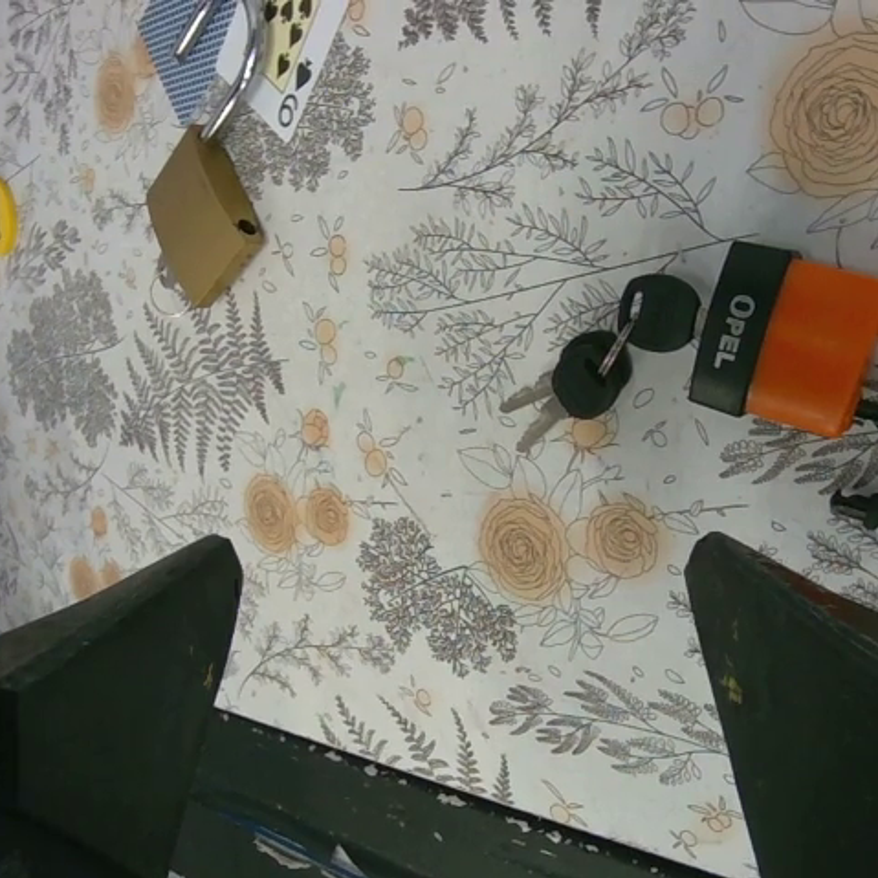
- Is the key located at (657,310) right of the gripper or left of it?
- Right, judging by the image.
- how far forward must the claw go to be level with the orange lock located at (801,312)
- Estimated 7.4 cm.
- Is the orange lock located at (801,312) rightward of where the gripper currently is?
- yes
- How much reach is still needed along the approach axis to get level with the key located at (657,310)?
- Approx. 9.6 cm.
